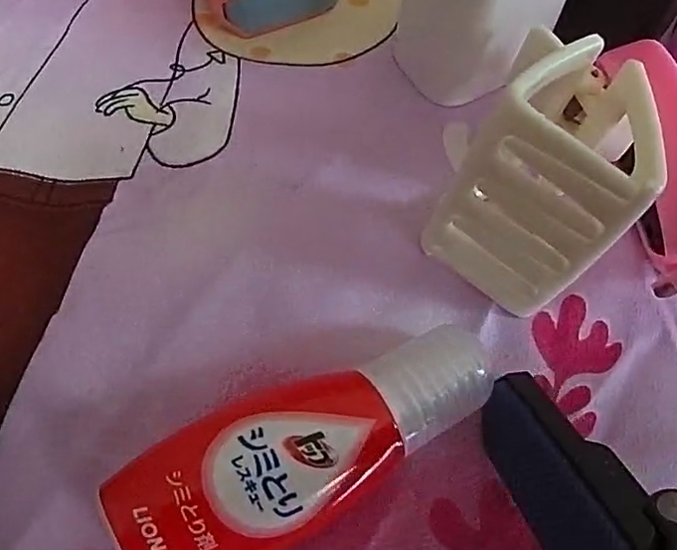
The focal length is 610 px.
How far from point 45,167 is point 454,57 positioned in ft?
0.329

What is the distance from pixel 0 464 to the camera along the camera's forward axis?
0.347ft

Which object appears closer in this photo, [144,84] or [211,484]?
[211,484]

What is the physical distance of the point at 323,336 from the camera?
0.125 meters

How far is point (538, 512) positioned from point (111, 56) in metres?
0.143

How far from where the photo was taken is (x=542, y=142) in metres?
0.093

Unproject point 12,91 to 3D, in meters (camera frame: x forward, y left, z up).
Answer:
(0.135, 0.082, 0.046)

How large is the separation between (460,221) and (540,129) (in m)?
0.031

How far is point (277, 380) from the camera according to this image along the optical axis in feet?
0.395

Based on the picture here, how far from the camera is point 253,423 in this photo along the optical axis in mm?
100

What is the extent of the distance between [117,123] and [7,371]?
64 millimetres

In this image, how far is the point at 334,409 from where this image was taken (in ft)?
0.336

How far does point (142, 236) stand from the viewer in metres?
0.126

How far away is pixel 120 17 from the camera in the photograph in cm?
14.8

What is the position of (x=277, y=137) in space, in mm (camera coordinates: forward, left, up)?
(140, 14, 32)

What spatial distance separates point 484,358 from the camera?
0.119 m

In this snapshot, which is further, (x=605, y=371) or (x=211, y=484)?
(x=605, y=371)

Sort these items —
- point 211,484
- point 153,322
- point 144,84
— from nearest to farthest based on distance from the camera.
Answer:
point 211,484 < point 153,322 < point 144,84

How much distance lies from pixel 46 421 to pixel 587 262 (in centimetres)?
10.9

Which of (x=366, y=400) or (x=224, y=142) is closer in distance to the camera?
(x=366, y=400)

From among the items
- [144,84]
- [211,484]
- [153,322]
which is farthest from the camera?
[144,84]

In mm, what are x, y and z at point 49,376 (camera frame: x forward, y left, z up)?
(113, 58, -22)

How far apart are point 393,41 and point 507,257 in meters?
0.073
